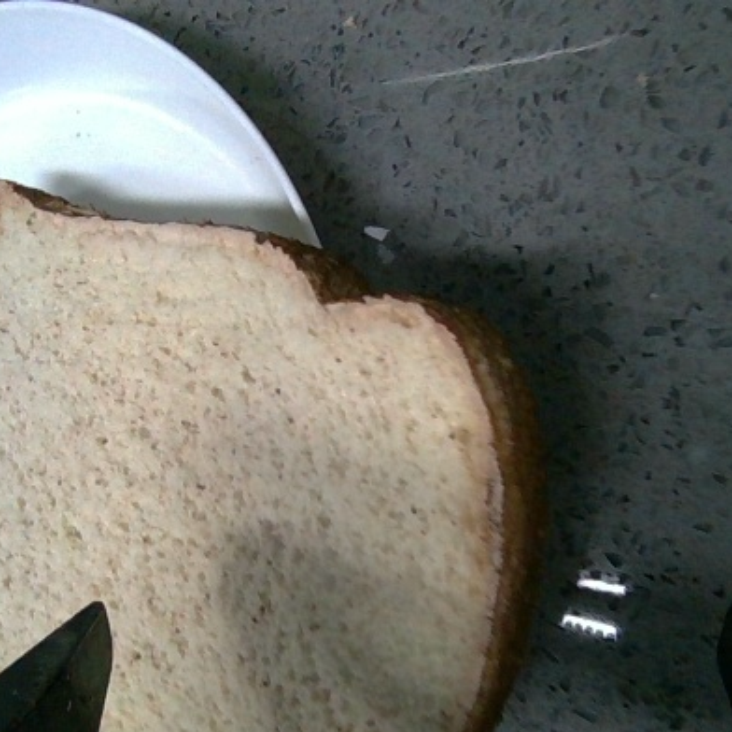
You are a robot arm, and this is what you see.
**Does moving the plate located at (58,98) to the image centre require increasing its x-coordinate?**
yes

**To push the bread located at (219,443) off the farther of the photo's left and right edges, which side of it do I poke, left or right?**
left

